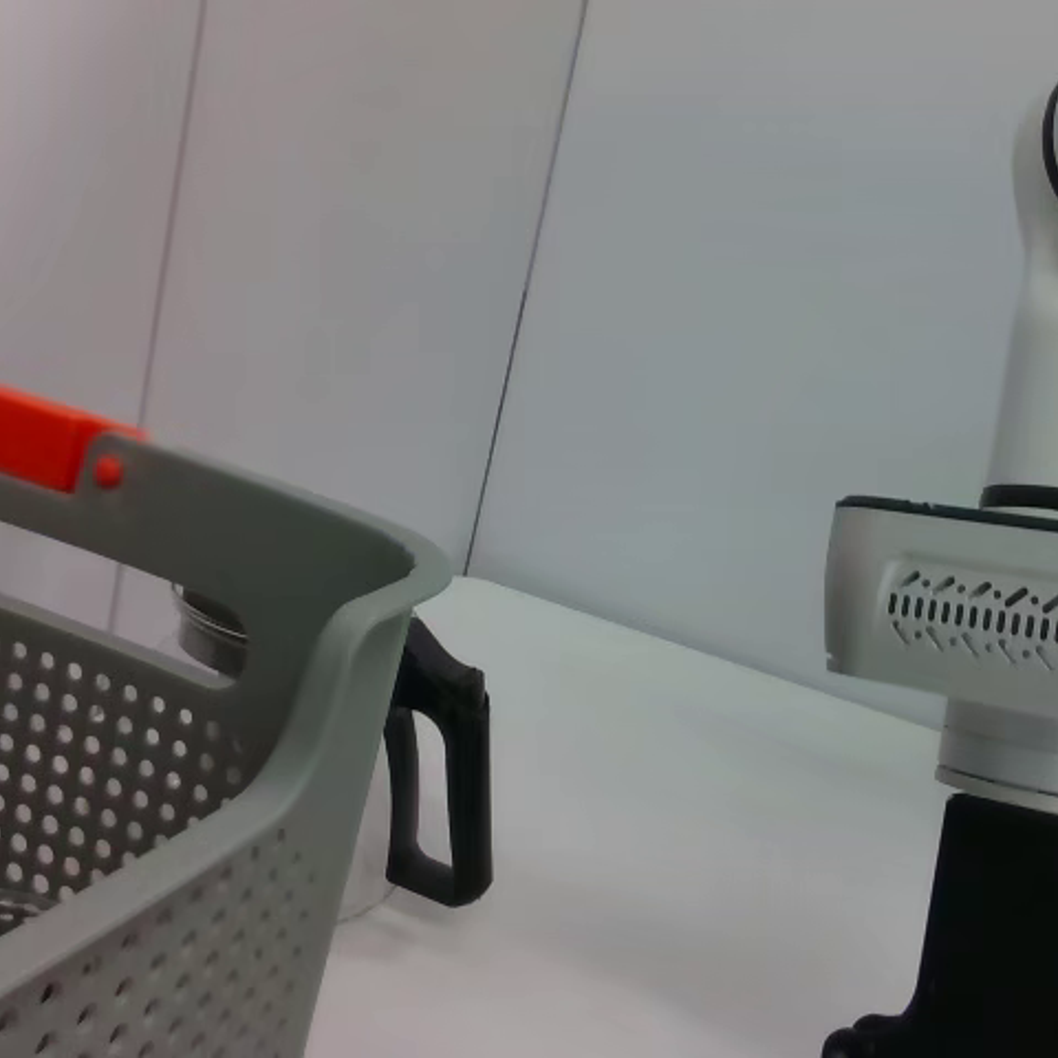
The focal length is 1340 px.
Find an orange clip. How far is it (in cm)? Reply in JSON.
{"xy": [62, 437], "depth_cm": 39.0}
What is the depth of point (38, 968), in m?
0.211
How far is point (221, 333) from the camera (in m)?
0.629
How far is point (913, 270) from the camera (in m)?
0.853
